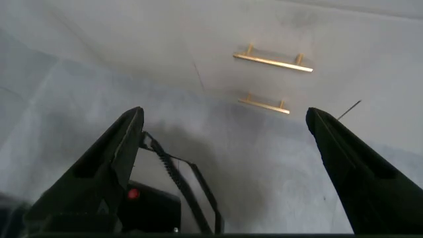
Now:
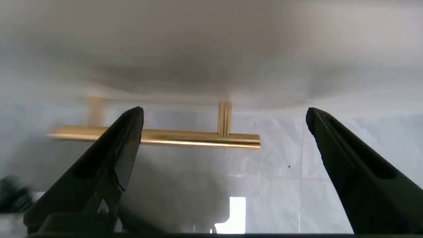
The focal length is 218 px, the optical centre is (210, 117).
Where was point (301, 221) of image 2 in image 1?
out of view
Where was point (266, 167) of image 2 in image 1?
[306, 189]
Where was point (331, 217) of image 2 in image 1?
out of view
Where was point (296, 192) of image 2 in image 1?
[329, 219]
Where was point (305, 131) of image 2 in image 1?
hidden
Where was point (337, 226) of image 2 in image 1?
out of view
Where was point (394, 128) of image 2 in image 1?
out of view
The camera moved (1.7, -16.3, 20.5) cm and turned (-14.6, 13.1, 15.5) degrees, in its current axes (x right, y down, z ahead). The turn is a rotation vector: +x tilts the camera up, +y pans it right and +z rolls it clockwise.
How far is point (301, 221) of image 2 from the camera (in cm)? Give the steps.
Match in image 1: out of view, so can't triangulate
Estimated depth ≈ 60.0 cm
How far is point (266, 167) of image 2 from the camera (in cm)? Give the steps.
Match in image 1: (306, 189)
Lens distortion: small
Corrected for the turn = (306, 189) rotated by (14.6, -13.1, -15.5) degrees = (256, 110)
Shift in y = 110 − 167 = -57 px
Pixels from centre = 110 − 117 = -7 px
Depth = (focal length × move down − pixels from centre × move ahead) ÷ shift = (218 × (-16.3) − (-7) × 20.5) ÷ (-57) = (-3553.4 − (-143.5)) ÷ (-57) = -3409.9 ÷ (-57) = 59.8 cm
